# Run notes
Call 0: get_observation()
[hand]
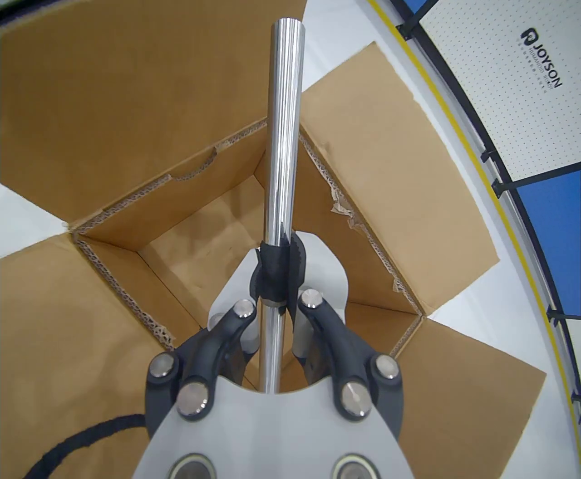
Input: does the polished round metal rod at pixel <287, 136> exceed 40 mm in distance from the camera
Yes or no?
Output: Yes
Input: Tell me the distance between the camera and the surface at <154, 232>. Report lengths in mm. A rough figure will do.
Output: 287
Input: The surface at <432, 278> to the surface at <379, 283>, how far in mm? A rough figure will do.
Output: 64
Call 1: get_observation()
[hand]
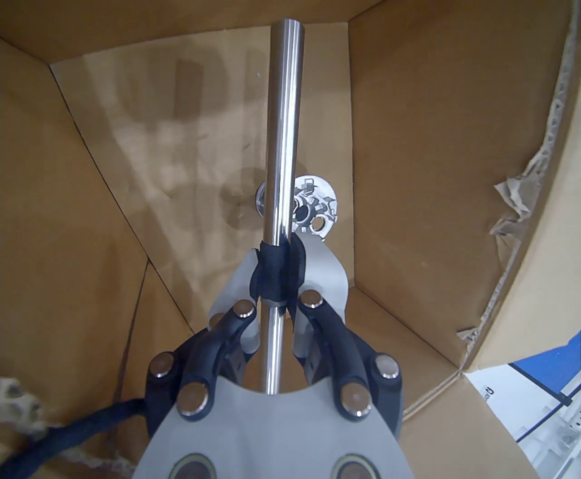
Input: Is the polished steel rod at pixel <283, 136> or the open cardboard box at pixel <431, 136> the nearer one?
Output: polished steel rod
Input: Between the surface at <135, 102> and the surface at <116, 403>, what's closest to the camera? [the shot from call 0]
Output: surface at <135, 102>
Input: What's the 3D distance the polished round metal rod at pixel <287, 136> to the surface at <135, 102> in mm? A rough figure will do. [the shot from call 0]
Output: 99
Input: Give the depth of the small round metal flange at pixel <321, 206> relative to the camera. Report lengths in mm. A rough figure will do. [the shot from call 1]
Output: 183
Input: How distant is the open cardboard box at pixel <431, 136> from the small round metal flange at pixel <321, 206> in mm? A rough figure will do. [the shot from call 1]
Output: 93
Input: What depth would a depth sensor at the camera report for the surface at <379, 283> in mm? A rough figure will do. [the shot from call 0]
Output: 299
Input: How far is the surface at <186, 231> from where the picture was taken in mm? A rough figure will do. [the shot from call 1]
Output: 188
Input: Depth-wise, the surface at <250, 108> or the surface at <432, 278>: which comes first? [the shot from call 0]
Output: surface at <250, 108>
